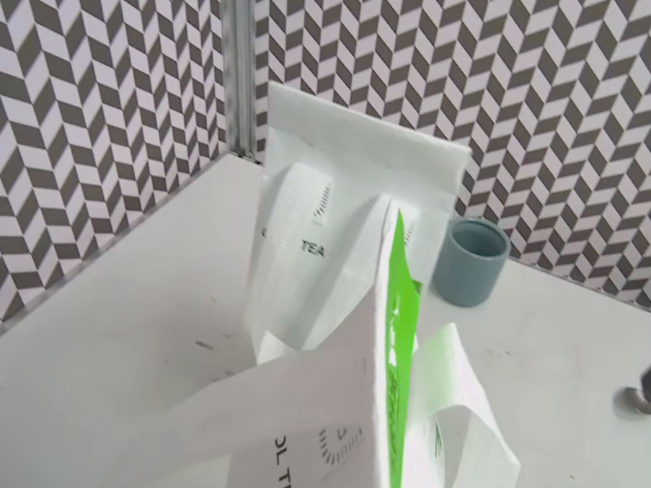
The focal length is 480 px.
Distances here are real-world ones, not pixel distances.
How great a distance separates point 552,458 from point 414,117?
1.437 feet

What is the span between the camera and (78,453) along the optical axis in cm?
38.4

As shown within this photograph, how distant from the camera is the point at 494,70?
60.4 centimetres

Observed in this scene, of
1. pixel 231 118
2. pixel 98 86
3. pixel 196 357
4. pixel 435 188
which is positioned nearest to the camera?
pixel 435 188

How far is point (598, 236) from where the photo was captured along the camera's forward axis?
652mm

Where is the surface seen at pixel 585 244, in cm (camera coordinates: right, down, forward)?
(37.1, 0.1, 66.6)

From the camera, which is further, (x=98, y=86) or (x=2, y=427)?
(x=98, y=86)

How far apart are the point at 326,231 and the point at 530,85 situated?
424mm

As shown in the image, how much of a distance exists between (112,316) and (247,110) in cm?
37.3

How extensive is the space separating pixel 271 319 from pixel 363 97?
449 mm

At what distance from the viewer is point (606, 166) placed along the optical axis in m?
0.60

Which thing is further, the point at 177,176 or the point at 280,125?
the point at 177,176

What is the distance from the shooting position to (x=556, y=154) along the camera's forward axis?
622mm

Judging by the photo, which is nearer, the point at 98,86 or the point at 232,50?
the point at 98,86

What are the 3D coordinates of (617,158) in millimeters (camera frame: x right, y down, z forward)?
(367, -98, 595)

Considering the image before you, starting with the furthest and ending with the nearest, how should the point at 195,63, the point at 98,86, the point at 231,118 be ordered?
the point at 231,118, the point at 195,63, the point at 98,86

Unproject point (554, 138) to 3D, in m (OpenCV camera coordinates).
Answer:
(0.295, -0.124, 0.614)

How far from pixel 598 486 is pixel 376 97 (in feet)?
1.67

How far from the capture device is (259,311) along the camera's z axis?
317 millimetres

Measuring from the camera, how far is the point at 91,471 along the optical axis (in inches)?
14.71

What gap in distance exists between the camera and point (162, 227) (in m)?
0.59

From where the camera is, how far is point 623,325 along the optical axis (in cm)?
56.3
